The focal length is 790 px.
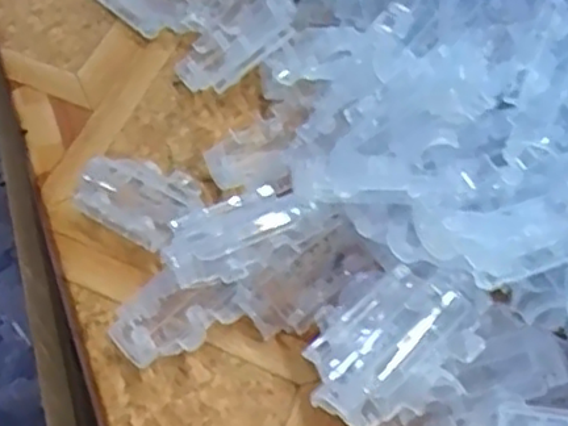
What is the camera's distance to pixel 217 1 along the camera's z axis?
433mm

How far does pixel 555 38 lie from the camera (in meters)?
0.300

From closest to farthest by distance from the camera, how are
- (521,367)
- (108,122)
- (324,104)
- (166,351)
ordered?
1. (521,367)
2. (166,351)
3. (324,104)
4. (108,122)

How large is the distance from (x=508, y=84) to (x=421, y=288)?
3.22 inches

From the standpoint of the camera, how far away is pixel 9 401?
0.798 m

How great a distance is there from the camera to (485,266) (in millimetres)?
259

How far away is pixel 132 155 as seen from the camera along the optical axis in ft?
1.287

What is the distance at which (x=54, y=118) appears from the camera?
412 mm

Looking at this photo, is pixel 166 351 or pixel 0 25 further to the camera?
pixel 0 25

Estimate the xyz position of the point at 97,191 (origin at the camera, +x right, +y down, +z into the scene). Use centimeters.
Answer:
(-8.6, -1.0, 36.3)

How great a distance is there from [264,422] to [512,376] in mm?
99

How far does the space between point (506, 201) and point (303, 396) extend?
0.366 feet

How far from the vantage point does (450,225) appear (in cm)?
26.1

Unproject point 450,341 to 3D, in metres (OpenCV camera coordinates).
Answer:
(0.056, 0.043, 0.266)

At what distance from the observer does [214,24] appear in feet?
1.394

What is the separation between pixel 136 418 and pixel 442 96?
0.174 metres

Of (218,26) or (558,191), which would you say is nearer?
(558,191)

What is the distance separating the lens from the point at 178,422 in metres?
0.316

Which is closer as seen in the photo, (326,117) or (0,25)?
(326,117)

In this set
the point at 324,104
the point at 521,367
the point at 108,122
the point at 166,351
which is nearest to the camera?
the point at 521,367

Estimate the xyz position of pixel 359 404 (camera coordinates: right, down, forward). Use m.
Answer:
(0.025, 0.063, 0.263)

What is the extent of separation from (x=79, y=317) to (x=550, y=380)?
195 millimetres
